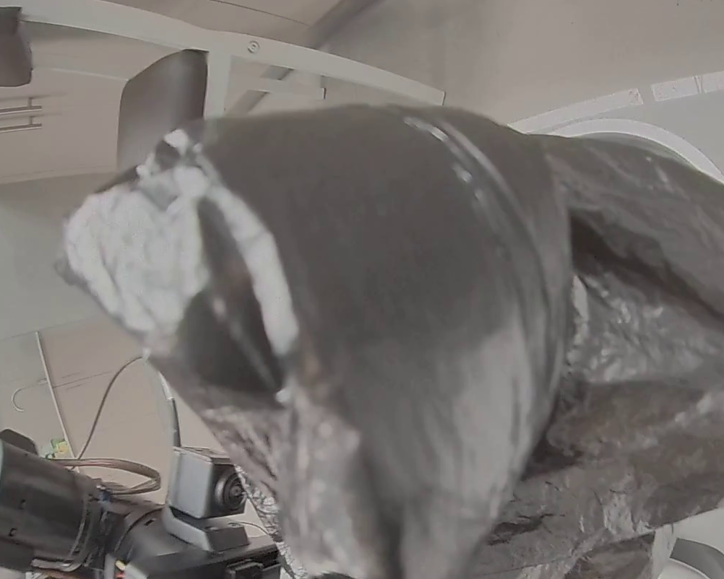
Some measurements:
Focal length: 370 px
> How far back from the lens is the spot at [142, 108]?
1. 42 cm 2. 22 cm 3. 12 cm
1
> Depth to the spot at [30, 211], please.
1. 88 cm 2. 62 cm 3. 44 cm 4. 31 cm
1
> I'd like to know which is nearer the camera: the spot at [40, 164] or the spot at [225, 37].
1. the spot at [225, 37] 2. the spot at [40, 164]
1
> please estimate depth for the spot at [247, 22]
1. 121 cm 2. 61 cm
2
